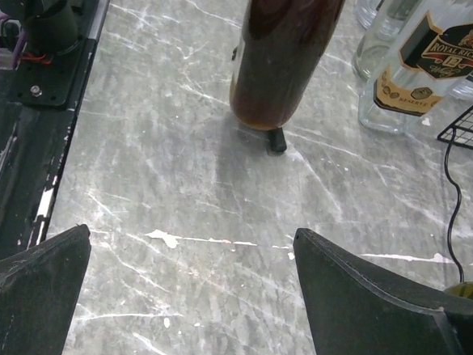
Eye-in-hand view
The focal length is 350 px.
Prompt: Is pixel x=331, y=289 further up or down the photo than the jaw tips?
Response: down

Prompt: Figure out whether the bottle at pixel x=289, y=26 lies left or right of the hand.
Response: right

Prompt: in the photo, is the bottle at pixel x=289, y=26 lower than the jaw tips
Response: no

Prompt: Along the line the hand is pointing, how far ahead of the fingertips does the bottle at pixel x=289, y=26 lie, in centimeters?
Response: 18.5 cm

